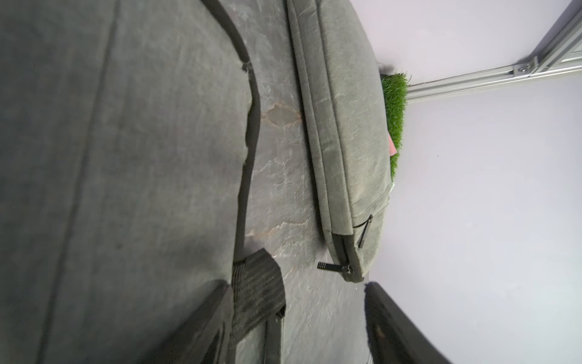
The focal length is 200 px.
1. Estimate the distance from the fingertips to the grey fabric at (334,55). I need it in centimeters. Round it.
17 cm
